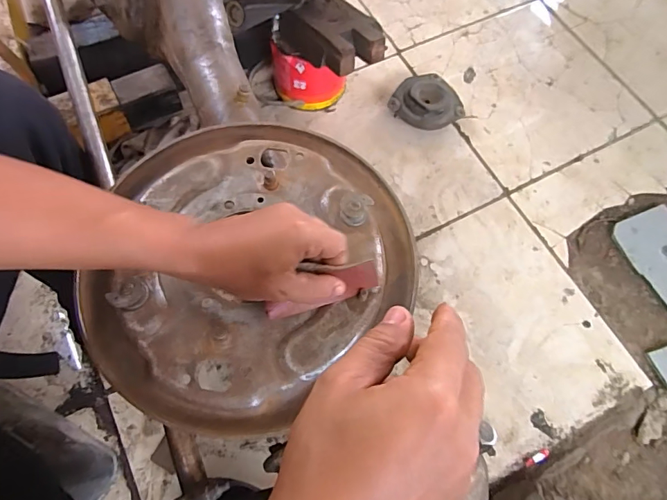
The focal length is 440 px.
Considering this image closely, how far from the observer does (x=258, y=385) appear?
35.7cm

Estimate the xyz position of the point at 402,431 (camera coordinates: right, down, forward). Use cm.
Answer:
(2.7, 7.3, 17.9)

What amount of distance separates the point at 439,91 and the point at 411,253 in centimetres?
57.6

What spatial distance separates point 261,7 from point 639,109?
0.816 metres

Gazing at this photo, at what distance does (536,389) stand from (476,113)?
55.2 cm

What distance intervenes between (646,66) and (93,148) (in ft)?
3.723

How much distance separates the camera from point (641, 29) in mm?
1062

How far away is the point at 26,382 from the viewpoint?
0.665 m

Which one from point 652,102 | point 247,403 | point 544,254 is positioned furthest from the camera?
point 652,102

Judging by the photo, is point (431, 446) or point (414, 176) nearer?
point (431, 446)

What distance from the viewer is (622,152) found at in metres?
0.930

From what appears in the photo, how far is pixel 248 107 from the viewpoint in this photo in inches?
20.01

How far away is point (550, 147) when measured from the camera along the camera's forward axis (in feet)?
3.030

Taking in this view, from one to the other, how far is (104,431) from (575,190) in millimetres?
942

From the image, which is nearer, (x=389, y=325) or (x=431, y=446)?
(x=431, y=446)

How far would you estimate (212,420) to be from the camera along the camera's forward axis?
0.353 meters

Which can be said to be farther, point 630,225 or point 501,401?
point 630,225

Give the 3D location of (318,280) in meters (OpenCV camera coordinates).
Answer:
(-0.013, 0.025, 0.360)

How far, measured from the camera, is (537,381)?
746 millimetres

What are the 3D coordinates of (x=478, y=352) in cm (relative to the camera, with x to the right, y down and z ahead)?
(24.4, 17.3, 76.4)

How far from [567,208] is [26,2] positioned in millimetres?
1247

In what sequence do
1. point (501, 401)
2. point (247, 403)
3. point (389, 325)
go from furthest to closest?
point (501, 401), point (247, 403), point (389, 325)

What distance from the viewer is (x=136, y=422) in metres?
0.664
